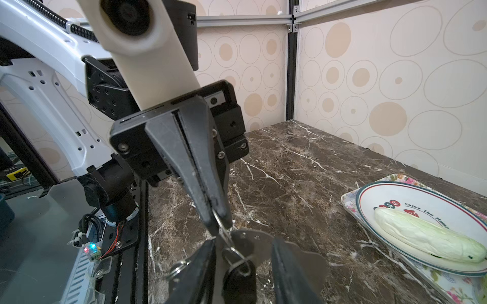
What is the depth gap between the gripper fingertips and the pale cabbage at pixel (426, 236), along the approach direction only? 12.6 cm.
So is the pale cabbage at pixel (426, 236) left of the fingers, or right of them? Right.
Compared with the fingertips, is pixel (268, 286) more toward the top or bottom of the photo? Bottom.
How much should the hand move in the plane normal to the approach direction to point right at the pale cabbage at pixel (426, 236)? 29.3 cm to the right, 14.9 cm down.
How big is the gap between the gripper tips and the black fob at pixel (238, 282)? 1.5 cm.
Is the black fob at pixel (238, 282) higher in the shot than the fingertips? No.
